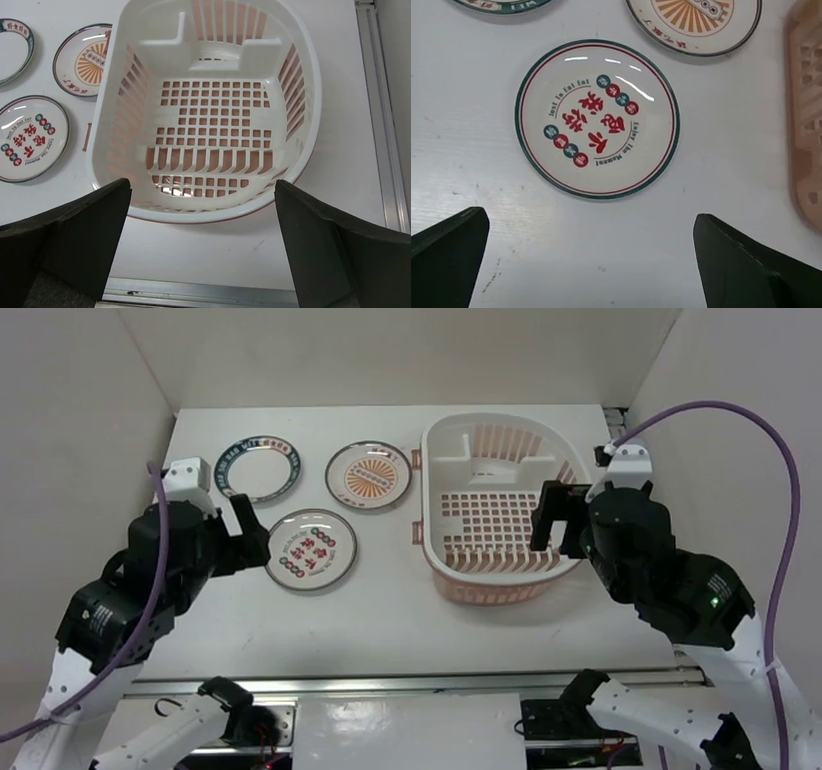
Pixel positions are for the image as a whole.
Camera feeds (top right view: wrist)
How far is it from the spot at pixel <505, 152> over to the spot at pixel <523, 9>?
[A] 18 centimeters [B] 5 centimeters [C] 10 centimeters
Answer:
A
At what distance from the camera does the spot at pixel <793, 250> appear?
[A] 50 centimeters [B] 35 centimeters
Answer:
A
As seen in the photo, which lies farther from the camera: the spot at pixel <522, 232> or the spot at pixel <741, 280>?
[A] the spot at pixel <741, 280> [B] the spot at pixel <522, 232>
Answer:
B
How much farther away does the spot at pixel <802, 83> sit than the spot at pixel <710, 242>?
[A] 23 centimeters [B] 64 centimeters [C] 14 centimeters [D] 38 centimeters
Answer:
D
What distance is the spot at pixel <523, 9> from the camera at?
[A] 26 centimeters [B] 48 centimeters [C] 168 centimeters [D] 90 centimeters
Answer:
B
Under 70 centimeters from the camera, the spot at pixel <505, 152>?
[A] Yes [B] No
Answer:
A
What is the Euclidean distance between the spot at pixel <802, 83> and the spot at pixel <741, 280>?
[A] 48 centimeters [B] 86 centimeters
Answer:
A
